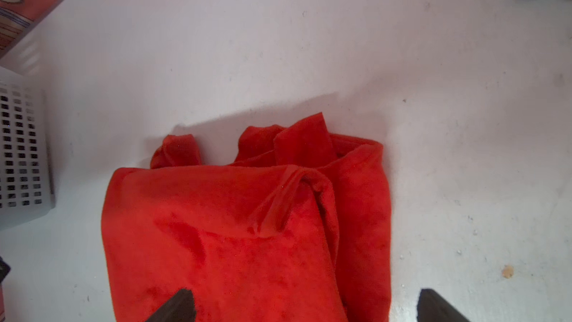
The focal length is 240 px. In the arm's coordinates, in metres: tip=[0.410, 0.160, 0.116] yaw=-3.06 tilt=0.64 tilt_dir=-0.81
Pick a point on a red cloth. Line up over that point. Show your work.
Red cloth: at (267, 232)
Spot straight below the gripper: (352, 242)
Gap right in the image ≈ -0.039 m
Gap up in the image ≈ 0.014 m
Image right, in the arm's axes = (cos(yaw), sin(yaw)) = (cos(-3.06), sin(-3.06)) = (-0.997, -0.082)
Image up, in the arm's axes = (-sin(yaw), cos(yaw)) = (0.082, -0.997)
Move = gap right × image right + gap up × image up = -0.039 × (-0.997, -0.082) + 0.014 × (0.082, -0.997) = (0.040, -0.011) m
Target = tip + move = (0.410, 0.160) + (0.040, -0.011) = (0.450, 0.149) m
Distance to move = √(0.040² + (-0.011)²) = 0.041 m
Already lined up (within 0.02 m)? 0.041 ≥ 0.02, so no
